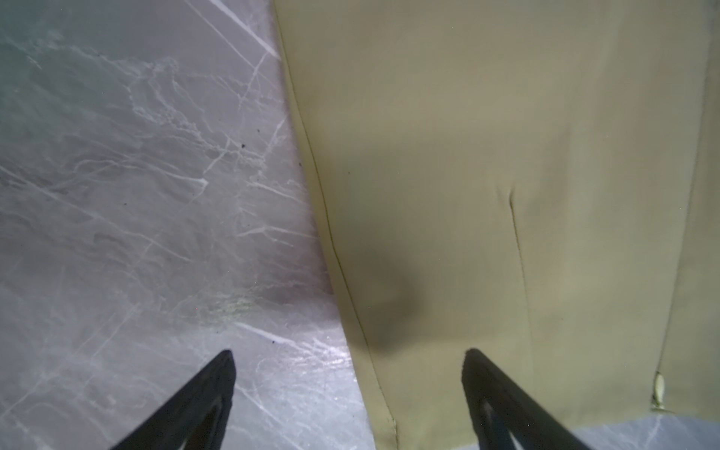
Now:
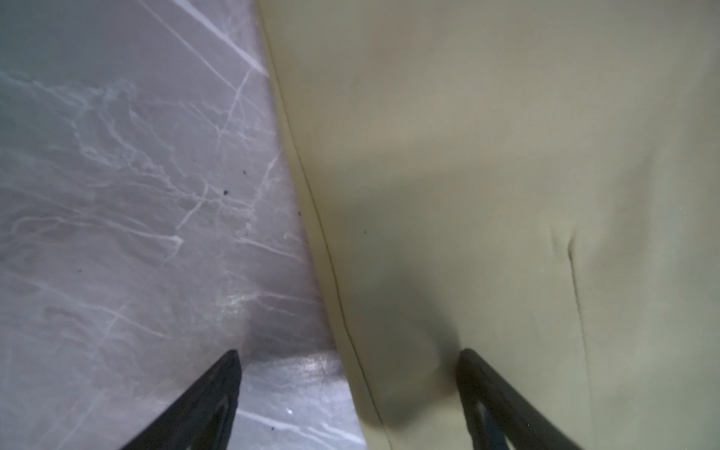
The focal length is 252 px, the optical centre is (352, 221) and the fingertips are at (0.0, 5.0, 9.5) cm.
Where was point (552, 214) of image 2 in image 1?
[494, 171]
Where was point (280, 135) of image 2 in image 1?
[287, 104]
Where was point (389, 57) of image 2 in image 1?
[371, 48]
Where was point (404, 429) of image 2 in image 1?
[386, 353]
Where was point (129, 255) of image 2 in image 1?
[165, 193]
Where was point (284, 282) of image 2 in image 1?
[286, 218]
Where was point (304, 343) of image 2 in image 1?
[301, 269]
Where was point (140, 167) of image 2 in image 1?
[178, 123]
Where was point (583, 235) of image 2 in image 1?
[520, 188]
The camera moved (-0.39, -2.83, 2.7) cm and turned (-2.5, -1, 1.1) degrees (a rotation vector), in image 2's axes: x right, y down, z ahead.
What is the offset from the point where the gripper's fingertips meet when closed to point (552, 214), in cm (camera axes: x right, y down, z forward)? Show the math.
Match in image 1: (494, 171)
Lens distortion: small
Corrected for the turn = (494, 171) rotated by (2.5, 1, -1.1) degrees = (500, 156)
Parallax in y = 156 - 214 = -58 px
Pixels from centre = 156 - 221 = -65 px
Depth = (focal length * move down - pixels from centre * move ahead) / parallax = (252 * (-2.83) - (-65) * 2.7) / (-58) = (-713.16 - (-175.5)) / (-58) = -537.66 / (-58) = 9.3 cm
Right of the camera = (x - centre x) * depth / focal length = (552 - 352) * 9.3 / 252 = 7.4 cm
Down from the camera = (y - centre y) * depth / focal length = (214 - 221) * 9.3 / 252 = -0.3 cm
Offset = (right, down, depth) - fingertips = (7.4, -0.3, 9.3) - (0.0, 5.0, 9.5) = (7.4, -5.3, -0.2) cm
Between the fingers? no
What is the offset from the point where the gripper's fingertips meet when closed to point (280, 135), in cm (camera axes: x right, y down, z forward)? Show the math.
Match in image 1: (287, 104)
Lens distortion: small, but non-square pixels can throw off triangulation
Depth by eye: about 9.3 cm
Right of the camera: about -2.6 cm
Down from the camera: about -2.9 cm
Offset = (right, down, depth) - fingertips = (-2.6, -2.9, 9.3) - (0.0, 5.0, 9.5) = (-2.6, -7.9, -0.2) cm
Between the fingers? no
